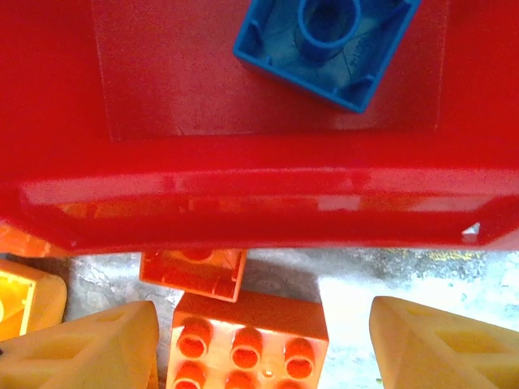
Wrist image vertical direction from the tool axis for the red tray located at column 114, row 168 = up
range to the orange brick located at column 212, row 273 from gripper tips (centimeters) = 2.1
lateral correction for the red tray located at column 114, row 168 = left
